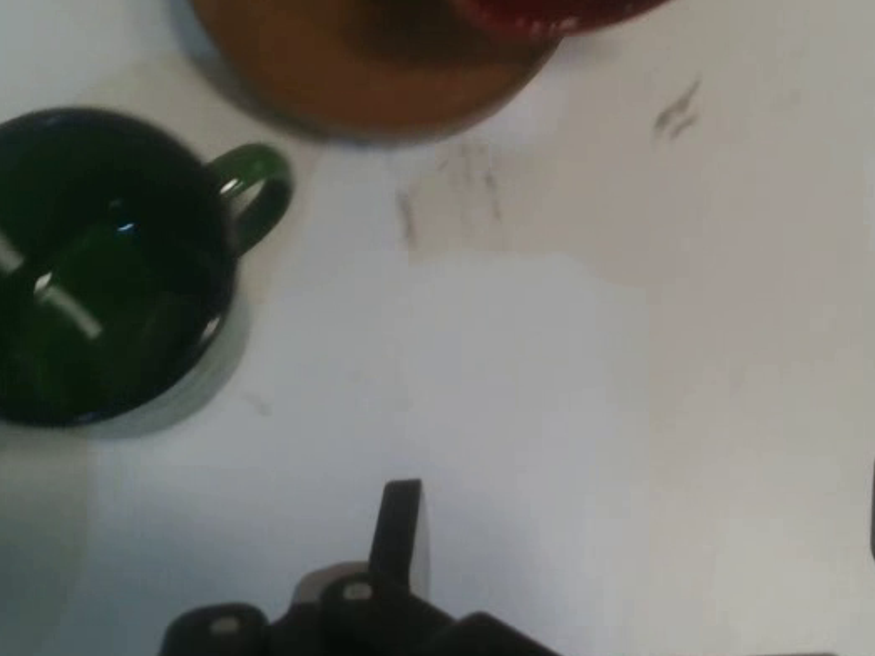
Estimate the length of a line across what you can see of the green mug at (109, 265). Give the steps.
Actual span ≈ 8.3 cm
Edge pixels: (109, 111), (109, 419)
Span in pixels = 419 - 111 = 308 px
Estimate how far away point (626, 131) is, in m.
0.368
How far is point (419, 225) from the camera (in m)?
0.352
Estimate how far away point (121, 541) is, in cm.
32.1
